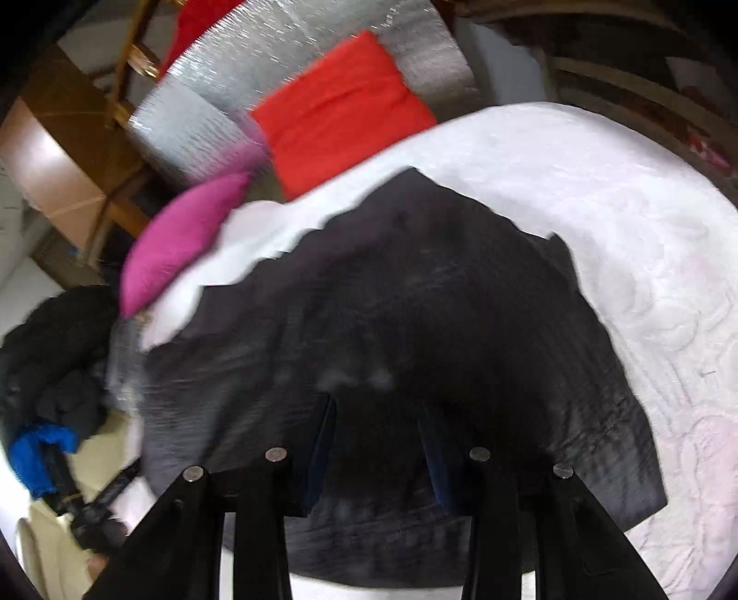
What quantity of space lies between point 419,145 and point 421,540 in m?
0.527

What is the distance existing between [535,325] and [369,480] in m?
0.100

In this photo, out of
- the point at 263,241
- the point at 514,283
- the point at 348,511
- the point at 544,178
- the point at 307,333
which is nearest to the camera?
the point at 348,511

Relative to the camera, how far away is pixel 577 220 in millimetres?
187

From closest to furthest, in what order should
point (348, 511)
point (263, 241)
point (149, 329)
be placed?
1. point (348, 511)
2. point (263, 241)
3. point (149, 329)

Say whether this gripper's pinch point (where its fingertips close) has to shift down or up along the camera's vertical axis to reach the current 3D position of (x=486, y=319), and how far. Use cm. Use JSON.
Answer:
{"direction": "up", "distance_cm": 3.9}

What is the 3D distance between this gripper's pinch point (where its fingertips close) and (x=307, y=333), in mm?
62

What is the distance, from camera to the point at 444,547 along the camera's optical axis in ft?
0.268

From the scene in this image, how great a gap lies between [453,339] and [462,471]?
7.1 cm

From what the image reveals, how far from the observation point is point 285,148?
58.7 cm

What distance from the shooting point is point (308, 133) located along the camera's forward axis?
550mm

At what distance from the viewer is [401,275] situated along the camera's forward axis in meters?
0.162

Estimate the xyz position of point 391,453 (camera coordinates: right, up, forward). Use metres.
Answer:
(0.007, -0.056, 0.114)

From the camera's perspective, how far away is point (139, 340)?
0.585 m

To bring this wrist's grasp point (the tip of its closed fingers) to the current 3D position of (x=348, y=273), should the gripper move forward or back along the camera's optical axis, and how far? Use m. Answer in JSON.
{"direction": "forward", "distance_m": 0.048}

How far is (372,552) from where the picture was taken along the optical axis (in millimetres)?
91

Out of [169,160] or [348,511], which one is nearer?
[348,511]

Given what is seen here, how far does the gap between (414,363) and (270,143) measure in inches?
30.10

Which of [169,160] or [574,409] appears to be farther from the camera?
[169,160]

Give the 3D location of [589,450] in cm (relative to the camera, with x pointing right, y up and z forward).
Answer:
(8.1, -4.7, 7.6)

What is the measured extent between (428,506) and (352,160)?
61.1cm

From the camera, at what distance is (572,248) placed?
17.8cm

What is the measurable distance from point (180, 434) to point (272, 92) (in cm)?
84.4

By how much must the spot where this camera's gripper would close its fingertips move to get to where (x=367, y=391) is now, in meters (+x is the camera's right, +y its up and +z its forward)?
(-0.004, 0.003, 0.008)

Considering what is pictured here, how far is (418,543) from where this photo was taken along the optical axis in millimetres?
87

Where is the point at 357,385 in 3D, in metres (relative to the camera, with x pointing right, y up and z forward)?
(-0.009, -0.031, 0.142)

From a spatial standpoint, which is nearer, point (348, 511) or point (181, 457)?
point (348, 511)
